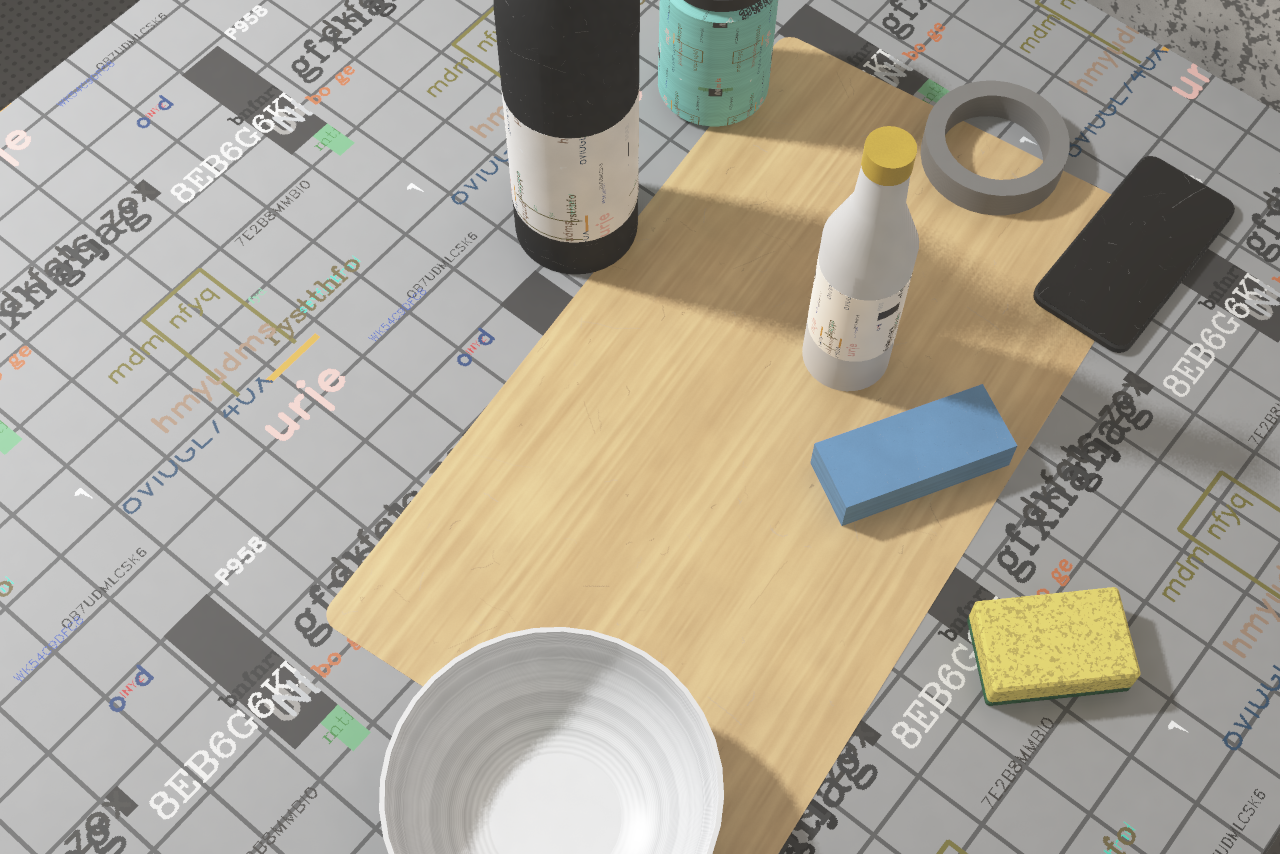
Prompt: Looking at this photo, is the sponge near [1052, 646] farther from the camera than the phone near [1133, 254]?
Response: No.

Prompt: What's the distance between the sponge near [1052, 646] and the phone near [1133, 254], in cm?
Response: Approximately 31.7 centimeters.

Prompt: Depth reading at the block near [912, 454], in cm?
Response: Approximately 112.4 centimeters.

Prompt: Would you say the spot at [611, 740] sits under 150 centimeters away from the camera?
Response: Yes.

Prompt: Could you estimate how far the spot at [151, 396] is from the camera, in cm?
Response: Approximately 117.3 centimeters.

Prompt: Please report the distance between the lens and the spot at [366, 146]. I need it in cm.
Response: Approximately 127.3 centimeters.

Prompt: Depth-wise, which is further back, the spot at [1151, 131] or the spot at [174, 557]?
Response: The spot at [1151, 131].

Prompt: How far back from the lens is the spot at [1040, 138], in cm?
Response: Approximately 127.2 centimeters.

